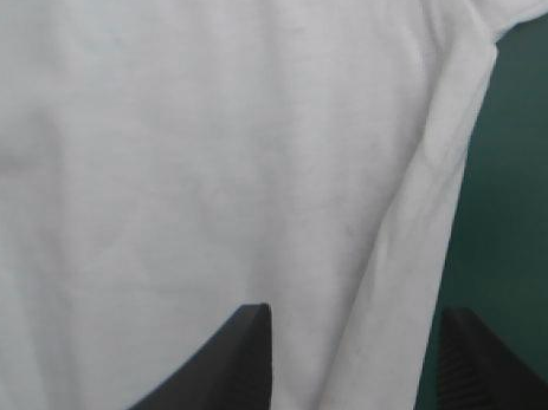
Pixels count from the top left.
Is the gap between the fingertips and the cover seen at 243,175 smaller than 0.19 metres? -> Yes.
